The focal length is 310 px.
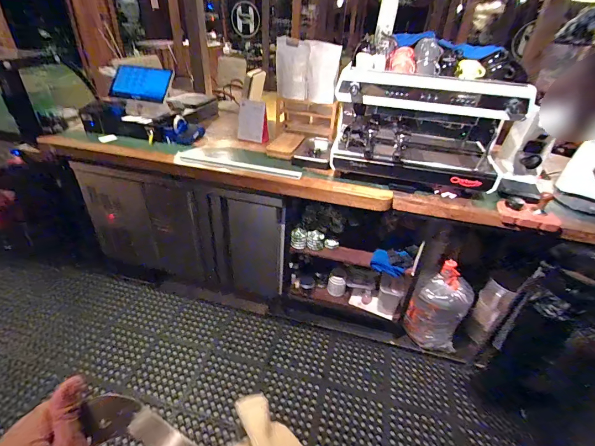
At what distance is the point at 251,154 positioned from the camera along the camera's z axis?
171.4 cm

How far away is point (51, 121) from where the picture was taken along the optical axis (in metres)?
1.835

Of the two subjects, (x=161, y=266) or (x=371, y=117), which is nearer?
(x=371, y=117)

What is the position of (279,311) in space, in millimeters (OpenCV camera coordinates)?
(-105, 524, 1849)

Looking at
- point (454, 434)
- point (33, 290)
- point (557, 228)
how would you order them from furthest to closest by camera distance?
point (33, 290), point (454, 434), point (557, 228)

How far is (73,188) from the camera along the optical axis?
2.015m

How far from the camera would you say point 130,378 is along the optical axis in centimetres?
153.9

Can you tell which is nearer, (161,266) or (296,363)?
(296,363)

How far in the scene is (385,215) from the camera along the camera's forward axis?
1.555m

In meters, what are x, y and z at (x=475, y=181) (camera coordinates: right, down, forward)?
(0.747, -0.172, 1.316)

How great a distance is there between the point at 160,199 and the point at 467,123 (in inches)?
62.78

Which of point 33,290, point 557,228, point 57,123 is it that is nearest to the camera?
point 557,228

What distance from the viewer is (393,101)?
140.3 cm

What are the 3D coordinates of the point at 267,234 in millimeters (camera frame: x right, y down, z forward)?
(-163, 66, 1713)

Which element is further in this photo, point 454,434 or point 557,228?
point 454,434

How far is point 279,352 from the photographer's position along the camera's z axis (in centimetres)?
170.1

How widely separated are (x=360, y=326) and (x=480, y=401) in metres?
0.707

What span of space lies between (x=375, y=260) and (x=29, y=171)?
2227 mm

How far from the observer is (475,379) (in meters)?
1.668

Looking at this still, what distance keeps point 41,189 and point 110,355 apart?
1.234m

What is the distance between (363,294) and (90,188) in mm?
1683

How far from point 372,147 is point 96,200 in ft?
5.193

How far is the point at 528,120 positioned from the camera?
126.5cm
